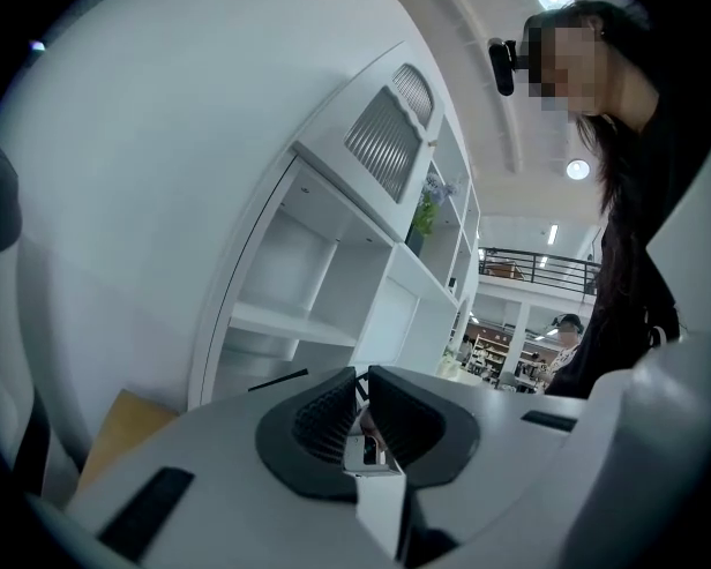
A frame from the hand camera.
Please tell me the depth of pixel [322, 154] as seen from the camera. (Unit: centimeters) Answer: Pixel [322, 154] appears at a camera distance of 22.5 cm.
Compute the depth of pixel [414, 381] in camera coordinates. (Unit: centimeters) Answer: Along the camera's viewing axis, pixel [414, 381] is 8.1 cm out.
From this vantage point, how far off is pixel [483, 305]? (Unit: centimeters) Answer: Relative to the camera, pixel [483, 305] sits at a depth of 471.3 cm.
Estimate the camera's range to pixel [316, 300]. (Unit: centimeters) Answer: From where the picture was taken, pixel [316, 300] is about 53.9 cm away.
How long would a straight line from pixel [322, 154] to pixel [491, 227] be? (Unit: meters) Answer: Pixel [322, 154] and pixel [491, 227] sit about 6.533 m from each other.
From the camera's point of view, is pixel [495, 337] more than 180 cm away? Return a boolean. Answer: True
